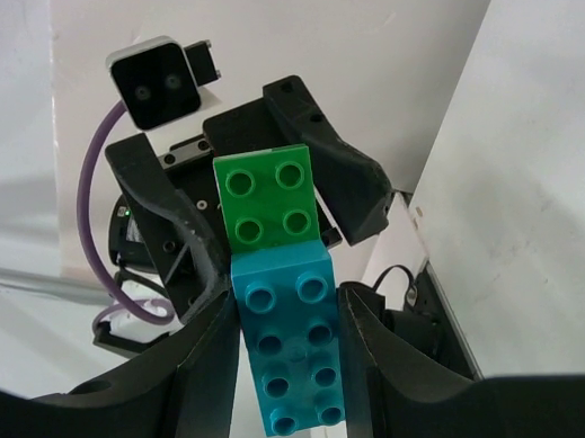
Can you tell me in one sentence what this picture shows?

Black gripper fingers reach in around studded green and blue toy bricks, with another black robotic gripper right behind them.

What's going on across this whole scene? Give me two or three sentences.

A green and a cyan-blue studded toy brick sit end to end in the middle of the view, between dark gripper fingers coming up from the bottom edge. Behind them is another black robotic gripper with a small boxy device and a purple cable. The surroundings are mostly plain, pale surfaces.

What is the depth value of the cyan lego at pixel <287, 350>, in centimetres?

about 14.3 centimeters

I'm wondering how far the cyan lego at pixel <287, 350> is from the dark green lego at pixel <271, 198>. Report lengths in centimetres.

about 5.0 centimeters

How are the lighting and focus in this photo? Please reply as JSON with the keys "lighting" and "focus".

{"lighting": "soft and somewhat dim, with pale grey surroundings", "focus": "reasonably clear on the bricks"}

Relative to the camera, is point <260, 207> nearer than point <100, 29>?

yes

